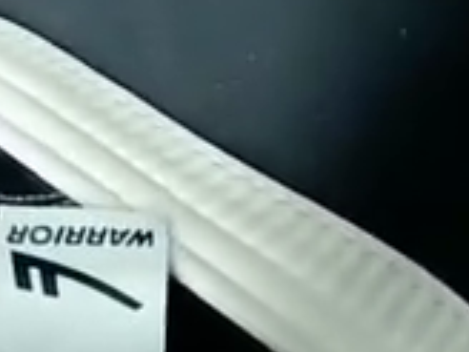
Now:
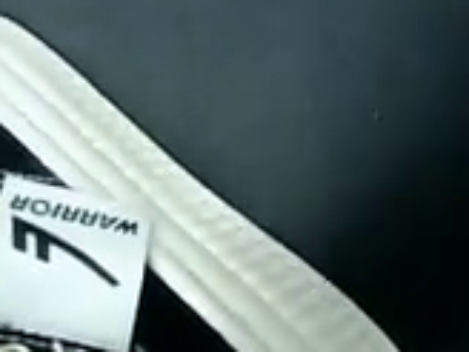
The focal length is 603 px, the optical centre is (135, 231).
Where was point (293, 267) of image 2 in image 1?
[343, 235]
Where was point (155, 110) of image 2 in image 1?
[157, 77]
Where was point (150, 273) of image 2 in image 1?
[174, 284]
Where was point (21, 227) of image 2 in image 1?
[23, 262]
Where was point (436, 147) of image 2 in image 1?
out of view
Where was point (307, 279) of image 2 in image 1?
[361, 247]
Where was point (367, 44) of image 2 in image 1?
out of view
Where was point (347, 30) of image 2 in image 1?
out of view
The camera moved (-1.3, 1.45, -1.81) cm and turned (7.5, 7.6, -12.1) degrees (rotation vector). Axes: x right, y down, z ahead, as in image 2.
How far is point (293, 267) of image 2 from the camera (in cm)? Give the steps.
Same point in image 1: (343, 235)
Lens distortion: too large to triangulate
Estimated depth ≈ 13.4 cm
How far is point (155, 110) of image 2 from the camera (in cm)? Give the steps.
Same point in image 1: (157, 77)
Lens distortion: small
Corrected for the turn = (157, 77) rotated by (-7.5, -7.6, 12.1) degrees = (101, 158)
Shift in x = 101 - 155 = -54 px
Pixels from centre = 101 - 135 = -34 px
Depth = (focal length · move right - pixels from centre · move ahead) / shift = (603 · (-1.3) - (-34) · (-1.81)) / (-54) = (-783.9 - 61.54) / (-54) = -845.44 / (-54) = 15.7 cm
